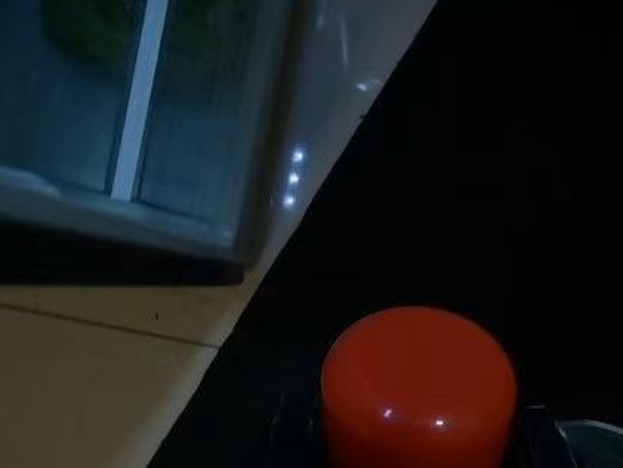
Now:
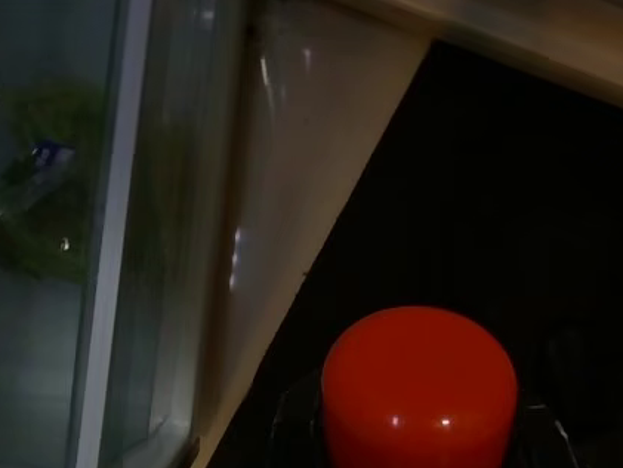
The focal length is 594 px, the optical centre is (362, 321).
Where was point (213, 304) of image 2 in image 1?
[269, 138]
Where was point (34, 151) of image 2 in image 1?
out of view
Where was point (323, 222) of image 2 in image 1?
[383, 69]
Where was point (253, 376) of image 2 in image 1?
[302, 214]
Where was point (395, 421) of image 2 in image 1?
moved
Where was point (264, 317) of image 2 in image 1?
[317, 157]
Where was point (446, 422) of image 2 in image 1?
moved
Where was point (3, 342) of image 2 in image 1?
[66, 123]
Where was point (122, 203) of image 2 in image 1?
out of view
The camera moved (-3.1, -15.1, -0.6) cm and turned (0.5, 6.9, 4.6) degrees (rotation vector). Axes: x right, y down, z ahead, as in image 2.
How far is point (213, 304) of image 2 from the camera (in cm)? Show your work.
Same point in image 1: (269, 138)
Lens distortion: small
Without the rotation = (269, 138) rotated by (-0.5, -6.9, -4.6) degrees = (180, 150)
Shift in y = 150 - 304 = -154 px
Pixels from centre = 150 - 321 = -171 px
Depth = (focal length * move down - pixels from centre * move ahead) / shift = (594 * (-15.1) - (-171) * (-0.6)) / (-154) = (-8969.4 - 102.6) / (-154) = -9072 / (-154) = 58.9 cm
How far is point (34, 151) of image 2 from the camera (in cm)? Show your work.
Same point in image 1: out of view, so can't triangulate
Depth ≈ 43.1 cm
